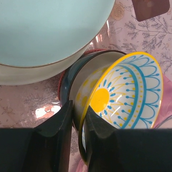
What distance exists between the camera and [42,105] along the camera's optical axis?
0.785 ft

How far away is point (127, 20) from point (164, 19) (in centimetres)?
8.7

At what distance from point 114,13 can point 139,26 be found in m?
0.06

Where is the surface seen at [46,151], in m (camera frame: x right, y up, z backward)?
(-0.014, -0.023, -0.048)

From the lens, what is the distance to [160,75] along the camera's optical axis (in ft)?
0.54

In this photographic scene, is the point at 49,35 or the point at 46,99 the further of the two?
the point at 46,99

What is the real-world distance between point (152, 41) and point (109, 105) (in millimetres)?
183

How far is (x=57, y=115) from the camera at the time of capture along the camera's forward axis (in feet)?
0.32

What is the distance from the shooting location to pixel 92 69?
14.9cm

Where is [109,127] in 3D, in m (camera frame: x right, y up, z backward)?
(0.013, -0.024, -0.081)

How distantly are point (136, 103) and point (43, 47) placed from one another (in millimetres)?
136

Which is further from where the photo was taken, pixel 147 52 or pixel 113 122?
pixel 147 52

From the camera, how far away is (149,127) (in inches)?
6.76

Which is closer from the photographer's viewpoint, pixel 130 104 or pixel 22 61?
pixel 22 61

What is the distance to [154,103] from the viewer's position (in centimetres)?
17.5

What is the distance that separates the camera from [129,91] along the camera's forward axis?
0.19 m

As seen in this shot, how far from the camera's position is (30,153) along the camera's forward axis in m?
0.03
